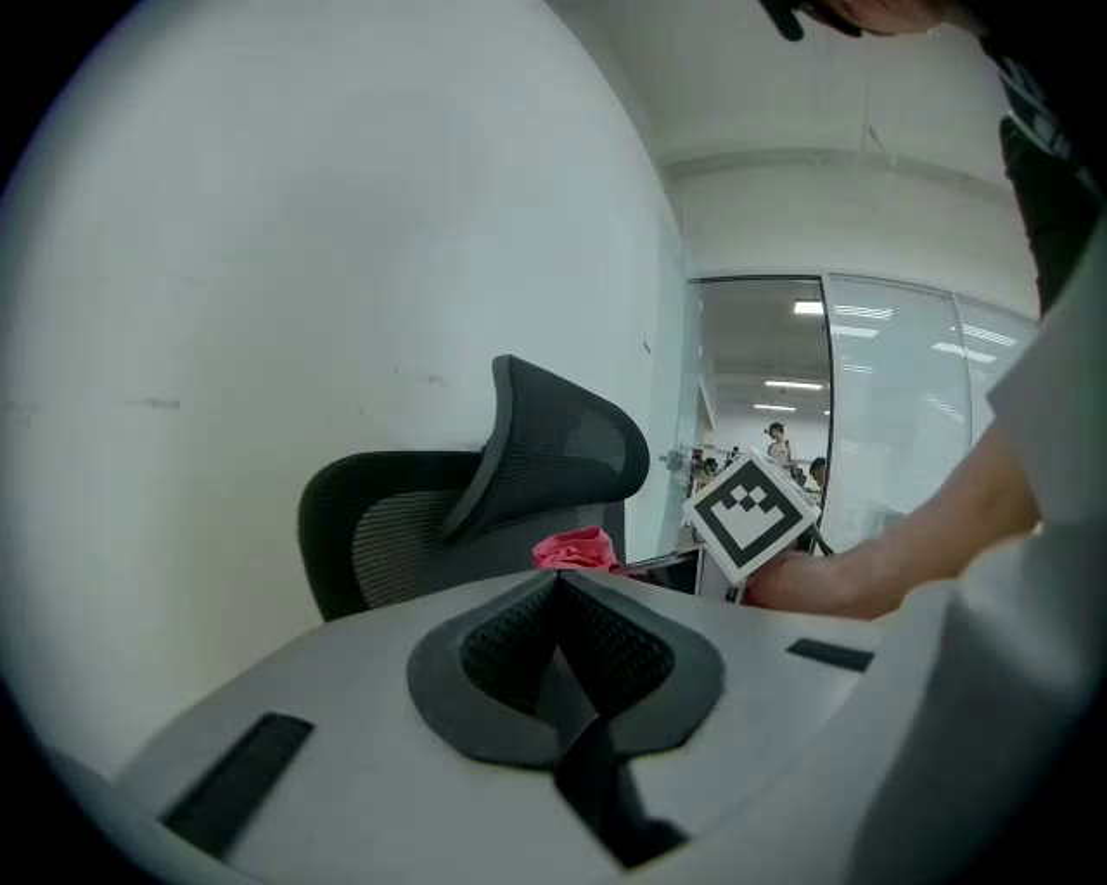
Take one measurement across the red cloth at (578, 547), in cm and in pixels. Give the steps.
Real span ≈ 7.3 cm
Edges: (539, 544), (615, 551)
Span in the image = √((615 - 539)² + (551 - 544)²) = 76 px
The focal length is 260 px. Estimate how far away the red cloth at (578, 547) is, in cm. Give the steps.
Depth = focal length · real span / span in the image = 260 · 7.3 / 76 = 25.0 cm
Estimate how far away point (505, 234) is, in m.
0.35
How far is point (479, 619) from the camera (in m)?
0.07
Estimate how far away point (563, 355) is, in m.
0.51
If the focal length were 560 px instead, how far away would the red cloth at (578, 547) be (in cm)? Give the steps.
Depth = focal length · real span / span in the image = 560 · 7.3 / 76 = 53.8 cm
